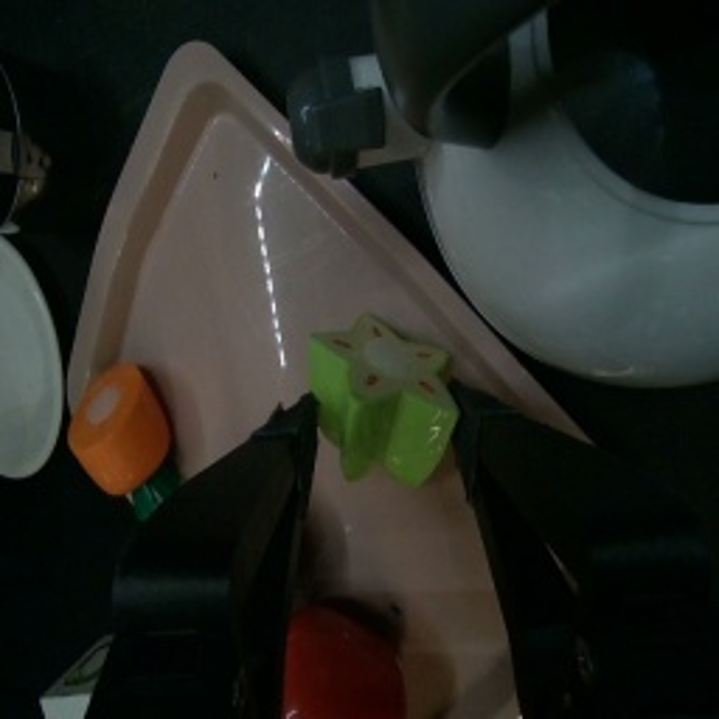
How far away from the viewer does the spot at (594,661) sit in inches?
2.8 inches.
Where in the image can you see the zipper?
I can't spot any zipper.
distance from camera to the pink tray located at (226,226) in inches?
7.0 inches.
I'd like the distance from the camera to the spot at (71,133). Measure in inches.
7.4 inches.
